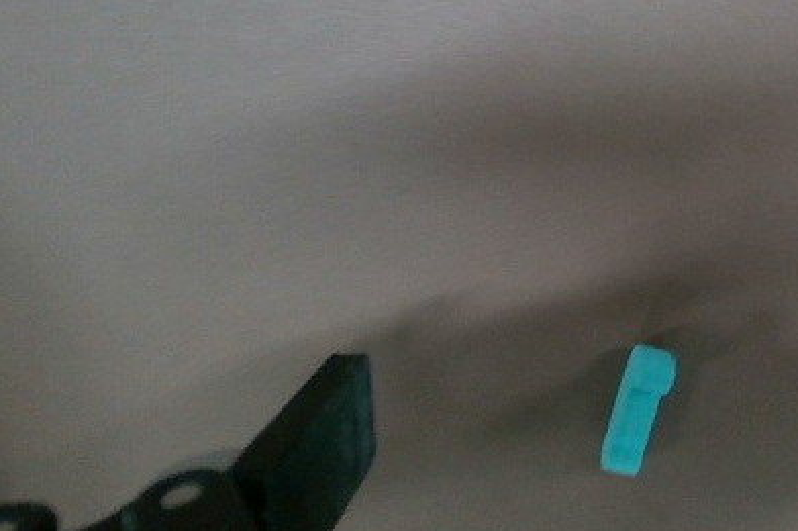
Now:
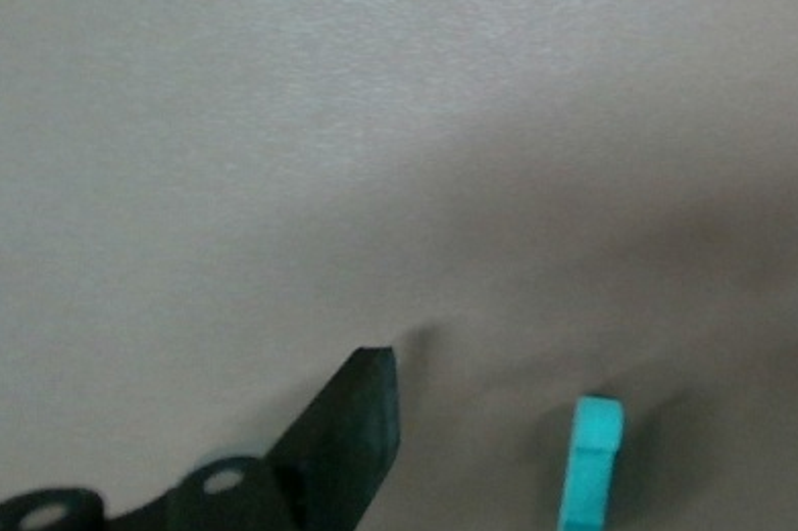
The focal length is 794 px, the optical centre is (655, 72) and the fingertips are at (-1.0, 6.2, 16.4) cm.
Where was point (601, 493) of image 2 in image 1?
[646, 426]
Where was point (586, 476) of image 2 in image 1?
[634, 412]
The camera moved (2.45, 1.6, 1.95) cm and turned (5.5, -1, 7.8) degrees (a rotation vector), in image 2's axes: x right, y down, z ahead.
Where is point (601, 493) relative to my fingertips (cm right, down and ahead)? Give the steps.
Same point in image 1: (646, 426)
Lens distortion: small
Corrected for the turn = (646, 426) rotated by (-5.5, 1, -7.8) degrees = (716, 519)
Shift in x = 716 − 601 = 115 px
Pixels from centre = 716 − 655 = 61 px
Depth = (focal length × move right − pixels from centre × move ahead) / shift = (794 × 2.45 − 61 × 1.95) / 115 = (1945.3 − 118.95) / 115 = 1826.35 / 115 = 15.9 cm
Right of the camera = (x − centre x) × depth / focal length = (601 − 655) × 15.9 / 794 = -1.1 cm
Down from the camera = (y − centre y) × depth / focal length = (493 − 72) × 15.9 / 794 = 8.4 cm
Offset = (right, down, depth) − fingertips = (-1.1, 8.4, 15.9) − (-1.0, 6.2, 16.4) = (-0.1, 2.2, -0.5) cm
Between the fingers? no
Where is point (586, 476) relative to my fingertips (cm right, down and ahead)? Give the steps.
Same point in image 1: (634, 412)
Lens distortion: small
Corrected for the turn = (634, 412) rotated by (-5.5, 1, -7.8) degrees = (701, 505)
Shift in x = 701 − 586 = 115 px
Pixels from centre = 701 − 655 = 46 px
Depth = (focal length × move right − pixels from centre × move ahead) / shift = (794 × 2.45 − 46 × 1.95) / 115 = (1945.3 − 89.7) / 115 = 1855.6 / 115 = 16.1 cm
Right of the camera = (x − centre x) × depth / focal length = (586 − 655) × 16.1 / 794 = -1.4 cm
Down from the camera = (y − centre y) × depth / focal length = (476 − 72) × 16.1 / 794 = 8.2 cm
Offset = (right, down, depth) − fingertips = (-1.4, 8.2, 16.1) − (-1.0, 6.2, 16.4) = (-0.4, 2.0, -0.3) cm
Between the fingers? no
